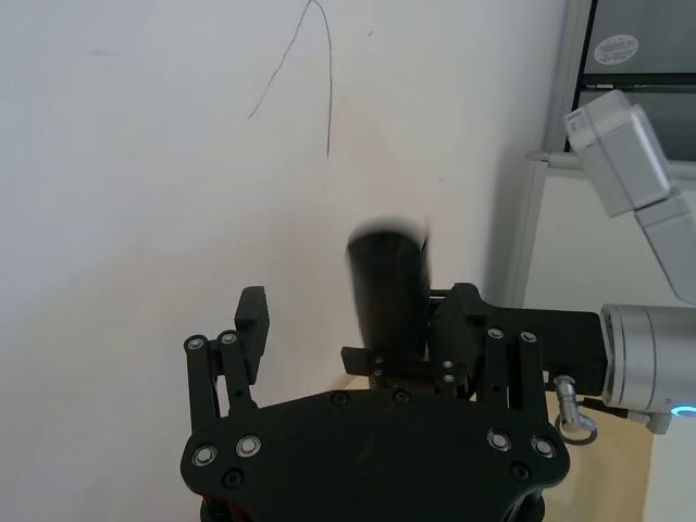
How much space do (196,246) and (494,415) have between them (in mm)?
212

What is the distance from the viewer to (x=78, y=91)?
0.655 ft

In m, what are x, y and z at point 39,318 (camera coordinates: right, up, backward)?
(-0.145, -0.026, -0.199)

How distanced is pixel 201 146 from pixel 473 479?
238 mm

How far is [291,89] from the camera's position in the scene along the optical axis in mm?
324

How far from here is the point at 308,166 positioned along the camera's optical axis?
0.36m

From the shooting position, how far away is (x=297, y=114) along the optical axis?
13.17 inches

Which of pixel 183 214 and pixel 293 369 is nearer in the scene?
pixel 183 214

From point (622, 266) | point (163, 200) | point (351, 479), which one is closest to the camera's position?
point (351, 479)

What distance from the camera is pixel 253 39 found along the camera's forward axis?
28.3cm

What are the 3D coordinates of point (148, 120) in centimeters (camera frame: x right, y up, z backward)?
(-10.8, 7.7, -23.1)

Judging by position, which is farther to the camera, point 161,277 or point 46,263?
point 161,277

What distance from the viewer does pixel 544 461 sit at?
10.3 centimetres

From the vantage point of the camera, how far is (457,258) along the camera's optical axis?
760 millimetres

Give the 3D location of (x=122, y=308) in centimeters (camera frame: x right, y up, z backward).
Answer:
(-12.4, -2.5, -23.4)

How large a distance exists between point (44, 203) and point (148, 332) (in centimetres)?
9.1

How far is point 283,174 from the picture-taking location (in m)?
0.33

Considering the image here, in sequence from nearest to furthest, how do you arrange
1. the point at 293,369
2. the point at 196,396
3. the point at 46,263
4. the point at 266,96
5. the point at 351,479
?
1. the point at 351,479
2. the point at 196,396
3. the point at 46,263
4. the point at 266,96
5. the point at 293,369

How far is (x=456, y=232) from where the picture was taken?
0.73 m

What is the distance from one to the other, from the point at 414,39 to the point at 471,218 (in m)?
0.39

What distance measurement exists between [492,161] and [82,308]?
0.79 meters

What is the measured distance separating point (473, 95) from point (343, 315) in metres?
0.44

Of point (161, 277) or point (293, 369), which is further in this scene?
point (293, 369)
